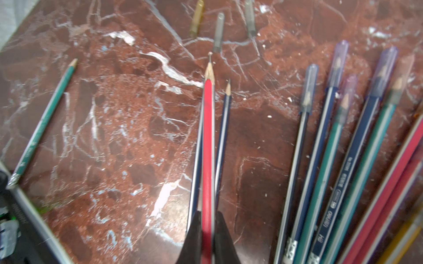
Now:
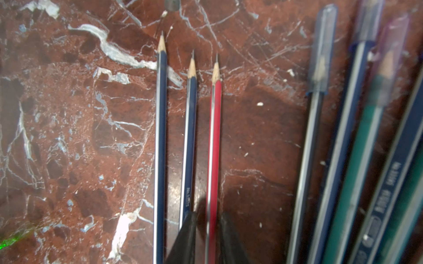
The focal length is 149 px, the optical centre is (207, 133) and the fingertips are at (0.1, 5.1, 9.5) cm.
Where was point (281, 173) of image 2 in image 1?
[281, 161]
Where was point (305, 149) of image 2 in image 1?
[296, 147]
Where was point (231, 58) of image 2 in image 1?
[252, 86]
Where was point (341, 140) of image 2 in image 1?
[318, 142]
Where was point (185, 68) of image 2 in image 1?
[221, 88]
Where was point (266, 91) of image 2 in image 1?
[273, 109]
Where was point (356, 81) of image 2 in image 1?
[327, 108]
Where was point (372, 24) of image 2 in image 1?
[337, 78]
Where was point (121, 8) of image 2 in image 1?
[180, 45]
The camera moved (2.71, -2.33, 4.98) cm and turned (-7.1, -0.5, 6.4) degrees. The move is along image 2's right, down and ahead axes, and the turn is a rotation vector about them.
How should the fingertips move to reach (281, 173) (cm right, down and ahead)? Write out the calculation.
Same point in image 1: (281, 161)
Lens distortion: small
With the camera's turn undone = (281, 161) rotated by (7.1, 0.5, -6.4) degrees = (283, 134)
Parallax in y = 134 - 173 = -39 px
Pixels from centre = 134 - 133 = 1 px
Depth = (focal length * move down - pixels from centre * move ahead) / parallax = (149 * (-2.33) - 1 * 4.98) / (-39) = (-347.17 - 4.98) / (-39) = -352.15 / (-39) = 9.0 cm
Right of the camera = (x - centre x) * depth / focal length = (281 - 207) * 9.0 / 149 = 4.5 cm
Down from the camera = (y - centre y) * depth / focal length = (173 - 133) * 9.0 / 149 = 2.4 cm
From the fingertips = (right, down, depth) - fingertips = (4.5, 2.4, 9.0) - (0.1, 5.1, 9.5) = (4.4, -2.7, -0.5) cm
Between the fingers? no
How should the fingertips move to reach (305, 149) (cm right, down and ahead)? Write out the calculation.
Same point in image 1: (296, 147)
Lens distortion: small
With the camera's turn undone = (296, 147) rotated by (7.1, 0.5, -6.4) degrees = (298, 118)
Parallax in y = 118 - 149 = -31 px
Pixels from centre = 118 - 133 = -15 px
Depth = (focal length * move down - pixels from centre * move ahead) / parallax = (149 * (-2.33) - (-15) * 4.98) / (-31) = (-347.17 - (-74.7)) / (-31) = -272.47 / (-31) = 8.8 cm
Right of the camera = (x - centre x) * depth / focal length = (305 - 207) * 8.8 / 149 = 5.8 cm
Down from the camera = (y - centre y) * depth / focal length = (149 - 133) * 8.8 / 149 = 0.9 cm
From the fingertips = (right, down, depth) - fingertips = (5.8, 0.9, 8.8) - (0.1, 5.1, 9.5) = (5.7, -4.2, -0.7) cm
Between the fingers? no
